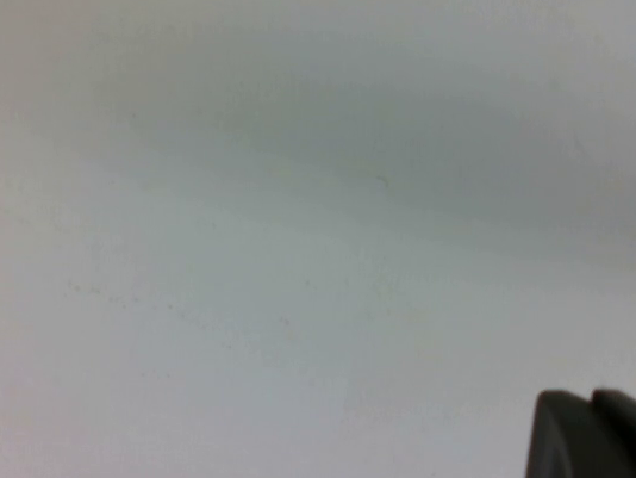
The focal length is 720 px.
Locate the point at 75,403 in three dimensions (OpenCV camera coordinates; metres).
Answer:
(-0.086, 0.058, 0.254)

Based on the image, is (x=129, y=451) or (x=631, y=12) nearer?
(x=129, y=451)

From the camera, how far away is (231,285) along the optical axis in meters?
0.267

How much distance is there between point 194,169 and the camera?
0.278 meters

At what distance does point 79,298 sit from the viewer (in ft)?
0.866

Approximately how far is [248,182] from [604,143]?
0.139m

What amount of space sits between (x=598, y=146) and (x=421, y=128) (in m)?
0.069

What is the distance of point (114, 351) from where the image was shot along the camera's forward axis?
25.9 centimetres

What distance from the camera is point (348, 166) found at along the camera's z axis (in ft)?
0.921

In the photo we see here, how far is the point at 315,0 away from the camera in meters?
0.299

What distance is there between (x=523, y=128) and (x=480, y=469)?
0.427ft

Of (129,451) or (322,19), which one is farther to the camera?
(322,19)

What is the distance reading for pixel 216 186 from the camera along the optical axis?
0.277m

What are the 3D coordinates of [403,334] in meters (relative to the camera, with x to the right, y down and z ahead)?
(0.031, 0.035, 0.265)

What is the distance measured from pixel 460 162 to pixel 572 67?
62 mm

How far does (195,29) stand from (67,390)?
5.87 inches

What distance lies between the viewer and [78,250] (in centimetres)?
26.8

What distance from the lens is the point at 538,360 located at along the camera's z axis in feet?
0.868

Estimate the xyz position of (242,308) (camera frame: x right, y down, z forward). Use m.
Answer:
(-0.028, 0.026, 0.265)

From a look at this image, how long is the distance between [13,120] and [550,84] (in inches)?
8.33
